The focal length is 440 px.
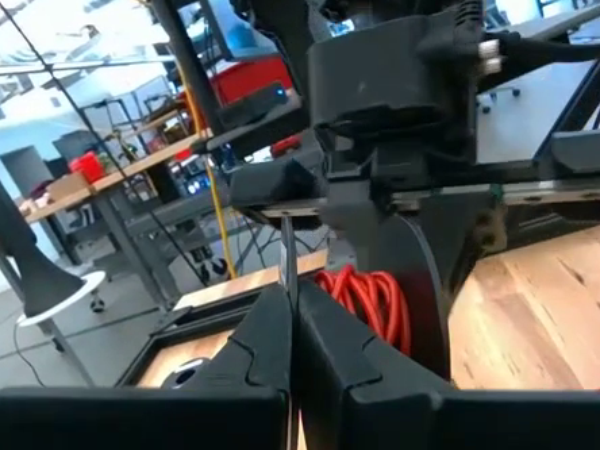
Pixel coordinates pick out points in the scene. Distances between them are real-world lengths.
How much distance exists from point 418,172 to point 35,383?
3.121 metres

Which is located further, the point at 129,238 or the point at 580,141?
the point at 129,238

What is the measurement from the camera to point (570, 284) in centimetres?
44.1

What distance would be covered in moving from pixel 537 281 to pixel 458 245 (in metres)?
0.324

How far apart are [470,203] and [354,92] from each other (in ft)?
0.217

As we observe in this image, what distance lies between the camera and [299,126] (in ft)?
2.996

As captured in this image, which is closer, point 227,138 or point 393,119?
point 393,119

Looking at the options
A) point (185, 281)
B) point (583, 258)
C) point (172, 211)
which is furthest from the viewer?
point (185, 281)

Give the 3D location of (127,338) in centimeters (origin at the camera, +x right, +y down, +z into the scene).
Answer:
(-113.1, 74.4, 275.2)

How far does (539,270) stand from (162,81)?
5.350m

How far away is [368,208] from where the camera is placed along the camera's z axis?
0.672 ft

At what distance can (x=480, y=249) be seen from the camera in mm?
216

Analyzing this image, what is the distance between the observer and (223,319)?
2.082 ft

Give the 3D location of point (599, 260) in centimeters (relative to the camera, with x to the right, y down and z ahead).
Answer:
(29.1, 3.5, 45.9)

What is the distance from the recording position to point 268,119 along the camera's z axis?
35.09 inches

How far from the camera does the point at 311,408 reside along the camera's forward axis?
0.267 feet

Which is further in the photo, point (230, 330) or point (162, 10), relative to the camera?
point (162, 10)

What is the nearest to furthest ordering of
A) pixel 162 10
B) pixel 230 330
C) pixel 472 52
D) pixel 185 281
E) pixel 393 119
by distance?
pixel 472 52, pixel 393 119, pixel 230 330, pixel 162 10, pixel 185 281

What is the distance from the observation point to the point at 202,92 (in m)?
0.953

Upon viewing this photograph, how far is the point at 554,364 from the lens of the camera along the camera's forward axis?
362 millimetres

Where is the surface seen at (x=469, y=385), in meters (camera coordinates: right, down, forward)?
(0.137, 0.132, 0.373)

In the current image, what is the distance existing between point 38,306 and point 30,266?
0.160 m

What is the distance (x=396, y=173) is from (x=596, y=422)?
0.172 metres
